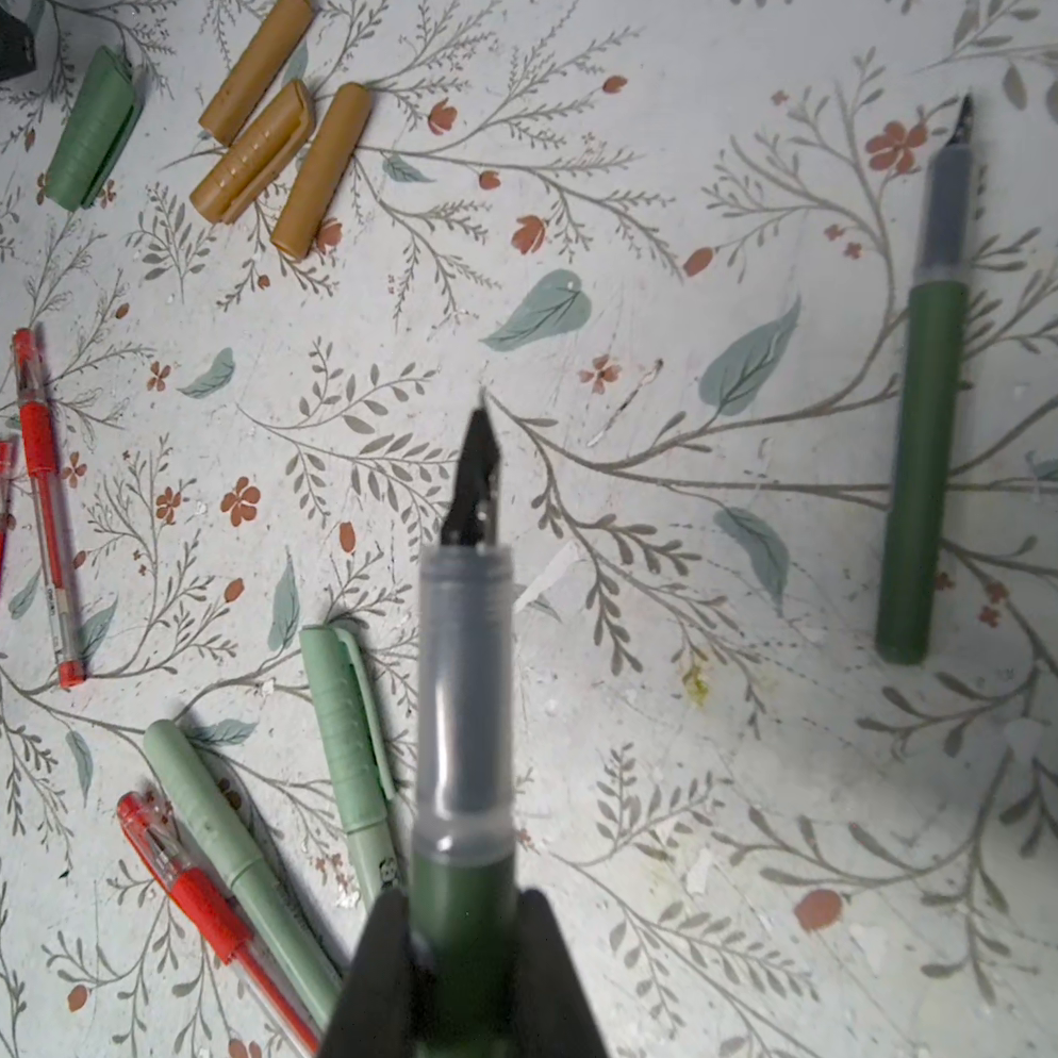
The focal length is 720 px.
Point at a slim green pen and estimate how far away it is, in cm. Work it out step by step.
Location: (946, 195)
Edge pixels: (901, 663), (956, 119)
Size in pixels = sqrt((956 - 901)^2 + (663 - 119)^2) = 547 px
Actual size ≈ 12.1 cm
Distance from the camera = focal length * actual size / size in pixels = 720 * 12.1 / 547 = 15.9 cm
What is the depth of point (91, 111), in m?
0.30
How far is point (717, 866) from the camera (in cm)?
17.2
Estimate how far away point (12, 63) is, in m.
0.27
